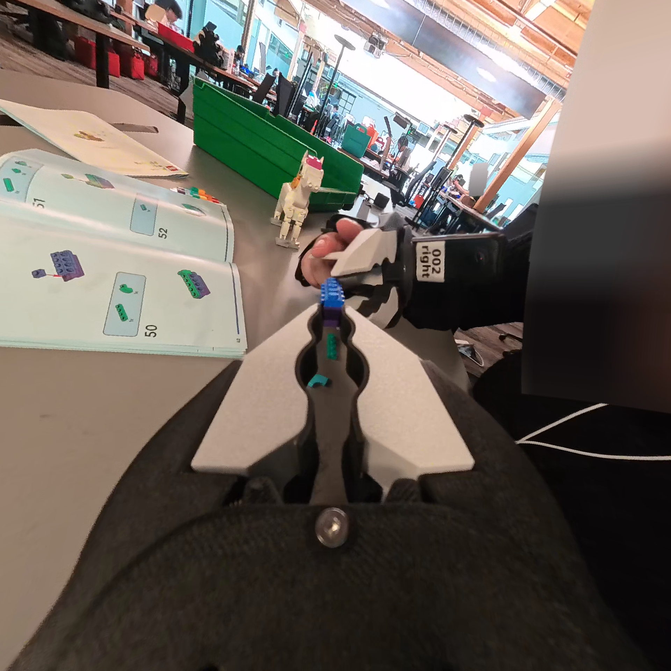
### camera to the open instruction booklet at pixel (109, 276) distance pls
Measure in inches. Round it.
8 in.

### For this image, determine the depth of the green bin at pixel (261, 141). Measure in inches. Round it.
19 in.

### the blue brick at pixel (331, 294) further than 3 in from cam
Yes.

### How far off is the white brick animal at pixel (297, 203) from whoever took this picture (inches)? Round it.
14 in.

### In terms of distance to the camera, which is greater: pixel (76, 2) or pixel (365, 162)?
Pixel (365, 162).

### Between pixel (51, 245) and pixel (486, 301), how much farther out is the latter (inches)? Round it.
7 in.

### What distance is pixel (373, 136) from the camera at (inches)? Round it.
167 in.

### Check whether the distance from the camera to pixel (211, 334) exceeds 11 in.
No.

